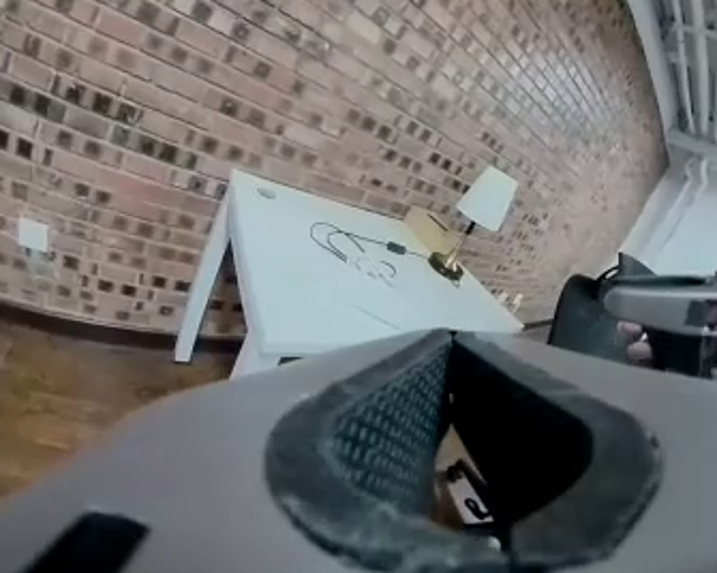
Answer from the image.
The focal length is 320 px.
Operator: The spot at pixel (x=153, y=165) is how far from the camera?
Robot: 80.3 centimeters.
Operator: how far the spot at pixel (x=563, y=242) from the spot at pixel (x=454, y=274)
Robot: 171.2 centimeters.
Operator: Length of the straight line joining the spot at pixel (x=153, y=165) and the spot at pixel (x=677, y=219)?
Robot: 428.0 centimeters.
